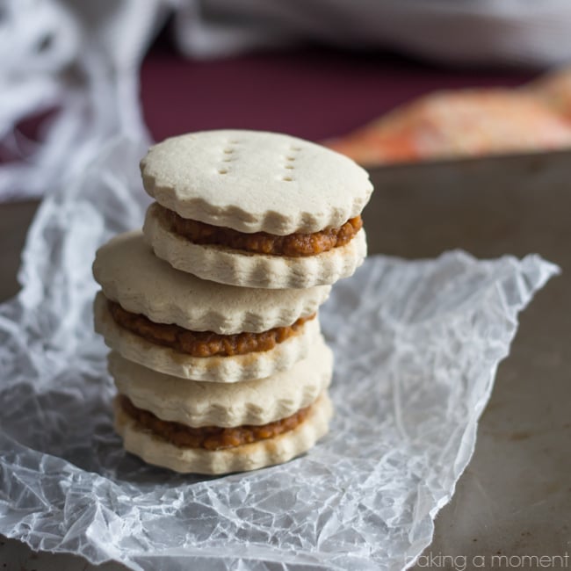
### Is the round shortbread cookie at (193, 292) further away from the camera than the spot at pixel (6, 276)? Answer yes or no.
No.

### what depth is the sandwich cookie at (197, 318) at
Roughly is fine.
37 centimetres.

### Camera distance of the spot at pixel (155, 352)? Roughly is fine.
38 centimetres.

